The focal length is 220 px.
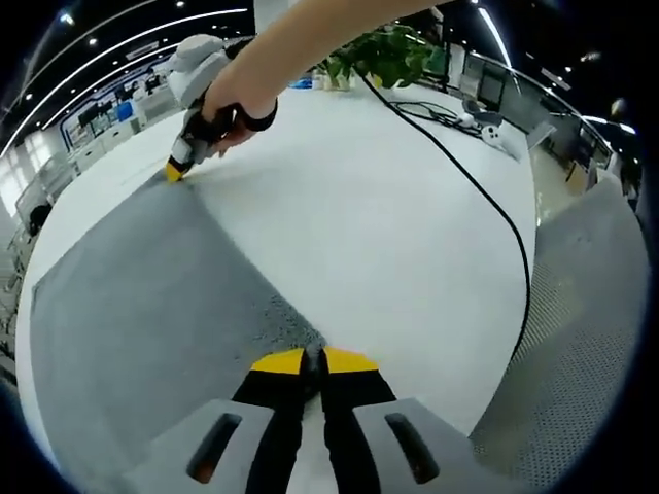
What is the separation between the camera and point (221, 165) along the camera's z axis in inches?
10.91

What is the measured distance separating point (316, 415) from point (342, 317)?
0.221ft

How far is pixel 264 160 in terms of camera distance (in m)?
0.28

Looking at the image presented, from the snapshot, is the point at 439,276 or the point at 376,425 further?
the point at 439,276

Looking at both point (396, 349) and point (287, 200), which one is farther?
point (287, 200)

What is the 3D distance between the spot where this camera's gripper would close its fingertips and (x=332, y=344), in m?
0.01

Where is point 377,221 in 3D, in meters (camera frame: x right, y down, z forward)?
(0.051, -0.027, 0.199)

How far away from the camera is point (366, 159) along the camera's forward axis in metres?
0.28

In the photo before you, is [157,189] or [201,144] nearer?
[201,144]

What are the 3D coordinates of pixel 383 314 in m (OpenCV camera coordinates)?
(0.042, 0.044, 0.142)

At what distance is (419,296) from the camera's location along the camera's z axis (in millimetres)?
150

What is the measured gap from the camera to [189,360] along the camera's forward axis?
0.353 ft

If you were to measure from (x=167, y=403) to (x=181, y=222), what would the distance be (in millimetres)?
176

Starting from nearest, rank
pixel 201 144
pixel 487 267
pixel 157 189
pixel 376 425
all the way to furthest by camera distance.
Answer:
pixel 376 425 → pixel 487 267 → pixel 201 144 → pixel 157 189

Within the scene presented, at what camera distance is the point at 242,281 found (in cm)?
15.0

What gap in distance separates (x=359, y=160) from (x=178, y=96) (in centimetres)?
24.5

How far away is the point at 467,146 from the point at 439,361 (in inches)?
18.34

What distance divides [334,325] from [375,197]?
5.72 inches

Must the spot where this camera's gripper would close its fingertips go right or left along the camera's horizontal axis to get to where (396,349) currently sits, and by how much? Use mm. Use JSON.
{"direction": "right", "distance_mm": 51}

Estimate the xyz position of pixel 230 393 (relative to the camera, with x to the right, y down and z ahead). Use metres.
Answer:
(-0.053, 0.082, 0.097)

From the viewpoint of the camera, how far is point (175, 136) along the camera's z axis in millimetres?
420

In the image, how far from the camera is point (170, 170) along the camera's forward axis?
0.740 ft

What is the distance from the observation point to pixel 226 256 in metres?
0.17

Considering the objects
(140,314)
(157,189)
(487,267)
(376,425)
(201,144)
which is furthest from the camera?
(157,189)

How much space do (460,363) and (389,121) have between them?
1.556 ft

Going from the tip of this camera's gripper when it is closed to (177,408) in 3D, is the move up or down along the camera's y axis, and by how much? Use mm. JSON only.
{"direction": "down", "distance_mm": 48}

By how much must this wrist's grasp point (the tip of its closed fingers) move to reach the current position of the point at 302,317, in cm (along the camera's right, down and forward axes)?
(-1.1, -0.7, 1.1)
